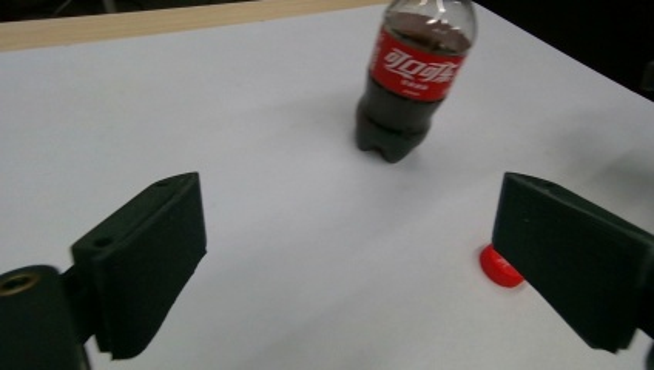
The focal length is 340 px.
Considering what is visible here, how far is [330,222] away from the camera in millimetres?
230

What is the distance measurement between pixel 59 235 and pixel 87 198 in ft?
0.091

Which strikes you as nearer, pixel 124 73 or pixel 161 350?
pixel 161 350

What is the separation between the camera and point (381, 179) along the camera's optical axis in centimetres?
26.4

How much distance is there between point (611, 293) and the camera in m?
0.067

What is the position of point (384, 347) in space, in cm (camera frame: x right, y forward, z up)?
(3.2, 18.3, -8.9)

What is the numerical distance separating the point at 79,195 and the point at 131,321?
0.617ft

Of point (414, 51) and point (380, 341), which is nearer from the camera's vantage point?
point (380, 341)

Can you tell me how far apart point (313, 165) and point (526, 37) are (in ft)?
1.487

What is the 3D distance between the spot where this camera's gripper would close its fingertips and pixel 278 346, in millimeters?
109

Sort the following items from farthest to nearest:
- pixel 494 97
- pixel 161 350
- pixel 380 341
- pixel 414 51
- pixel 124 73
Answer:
pixel 494 97, pixel 124 73, pixel 414 51, pixel 380 341, pixel 161 350

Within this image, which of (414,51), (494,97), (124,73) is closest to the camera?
(414,51)

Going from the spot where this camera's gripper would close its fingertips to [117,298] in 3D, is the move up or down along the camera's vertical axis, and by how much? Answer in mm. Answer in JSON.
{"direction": "down", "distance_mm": 19}

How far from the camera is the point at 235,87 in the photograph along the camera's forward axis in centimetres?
30.8

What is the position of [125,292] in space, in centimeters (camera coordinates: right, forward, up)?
(-3.7, 6.1, -2.0)

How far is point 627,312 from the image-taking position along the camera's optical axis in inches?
2.54

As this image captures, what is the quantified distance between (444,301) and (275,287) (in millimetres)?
105

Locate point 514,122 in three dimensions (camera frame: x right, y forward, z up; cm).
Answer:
(19.7, 35.1, 6.6)

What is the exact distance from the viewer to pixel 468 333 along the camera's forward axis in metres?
0.197

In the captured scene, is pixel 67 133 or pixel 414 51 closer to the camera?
pixel 414 51

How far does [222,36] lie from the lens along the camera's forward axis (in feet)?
1.180

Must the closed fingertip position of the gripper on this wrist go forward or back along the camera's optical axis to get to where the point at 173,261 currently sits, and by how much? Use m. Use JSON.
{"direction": "back", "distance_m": 0.035}

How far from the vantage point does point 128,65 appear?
0.987 feet

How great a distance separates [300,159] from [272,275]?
0.322 ft

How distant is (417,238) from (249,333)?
0.126 metres

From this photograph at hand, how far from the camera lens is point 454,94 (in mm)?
365

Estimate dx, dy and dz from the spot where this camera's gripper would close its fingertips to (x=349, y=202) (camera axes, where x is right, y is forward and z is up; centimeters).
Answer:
(0.6, 13.2, -1.1)
